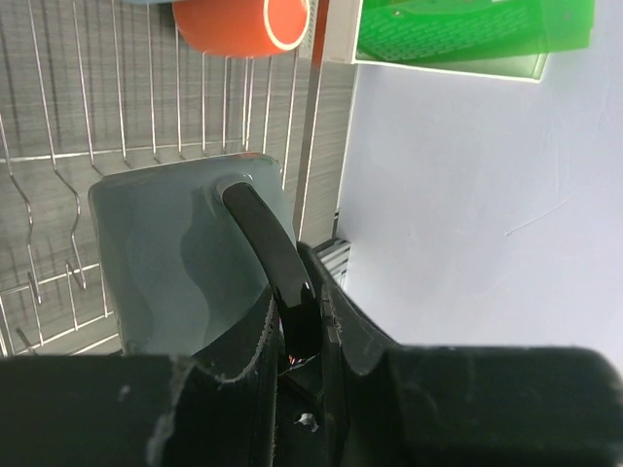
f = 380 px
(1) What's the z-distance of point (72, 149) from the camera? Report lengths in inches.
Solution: 13.2 inches
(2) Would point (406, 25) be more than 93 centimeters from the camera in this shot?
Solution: no
